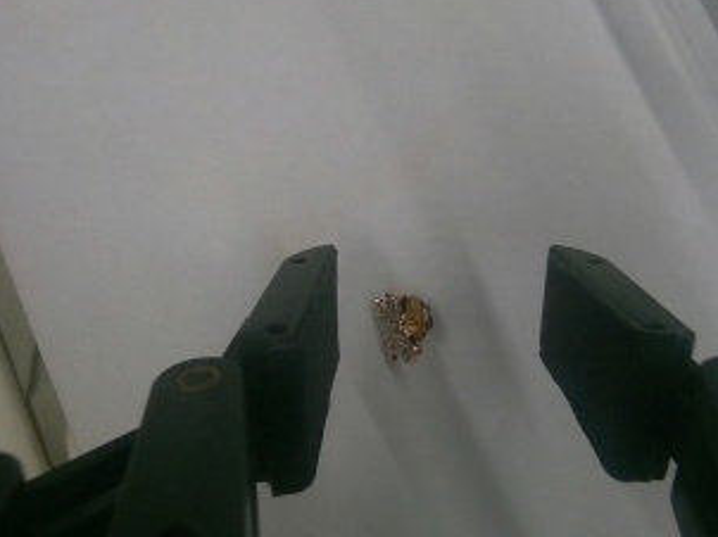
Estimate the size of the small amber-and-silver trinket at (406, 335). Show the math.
Real size: about 1.5 cm
Edges: (400, 295), (410, 359)
Size in pixels = sqrt((410 - 400)^2 + (359 - 295)^2) = 65 px
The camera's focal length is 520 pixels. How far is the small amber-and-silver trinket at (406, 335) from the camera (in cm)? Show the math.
Depth = focal length * real size / size in pixels = 520 * 1.5 / 65 = 12.0 cm
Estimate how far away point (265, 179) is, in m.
0.127
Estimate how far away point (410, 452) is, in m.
0.122
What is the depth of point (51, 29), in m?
0.129
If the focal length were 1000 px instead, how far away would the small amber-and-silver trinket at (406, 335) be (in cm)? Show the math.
Depth = focal length * real size / size in pixels = 1000 * 1.5 / 65 = 23.1 cm
